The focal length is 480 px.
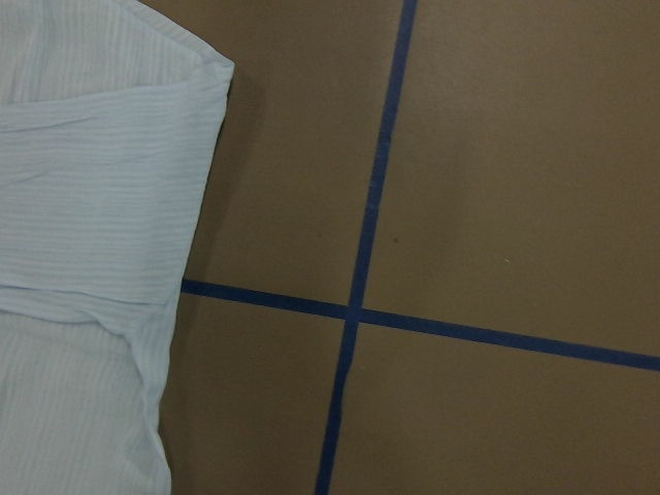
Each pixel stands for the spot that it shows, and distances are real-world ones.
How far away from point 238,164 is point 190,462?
215mm

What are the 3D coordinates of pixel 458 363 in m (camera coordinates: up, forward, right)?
(-0.083, 0.337, 0.090)

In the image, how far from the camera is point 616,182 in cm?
33.9

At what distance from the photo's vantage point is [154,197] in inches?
13.45

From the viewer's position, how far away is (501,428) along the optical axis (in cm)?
33.4

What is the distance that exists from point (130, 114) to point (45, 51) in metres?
0.08

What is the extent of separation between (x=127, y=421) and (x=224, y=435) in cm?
6.8

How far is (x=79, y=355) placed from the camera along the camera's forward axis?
0.34m

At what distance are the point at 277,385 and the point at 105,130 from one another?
0.22 meters

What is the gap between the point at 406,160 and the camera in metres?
0.34

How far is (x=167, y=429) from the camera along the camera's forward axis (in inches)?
13.33

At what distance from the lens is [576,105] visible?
0.34 meters

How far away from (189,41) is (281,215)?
143mm

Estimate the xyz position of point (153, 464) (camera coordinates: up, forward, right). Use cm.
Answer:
(-15.2, 33.1, -12.4)

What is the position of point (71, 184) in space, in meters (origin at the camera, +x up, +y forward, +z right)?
(0.045, 0.345, -0.188)

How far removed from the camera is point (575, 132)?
13.43 inches

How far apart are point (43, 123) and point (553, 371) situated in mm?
408

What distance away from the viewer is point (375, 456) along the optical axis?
0.34 metres
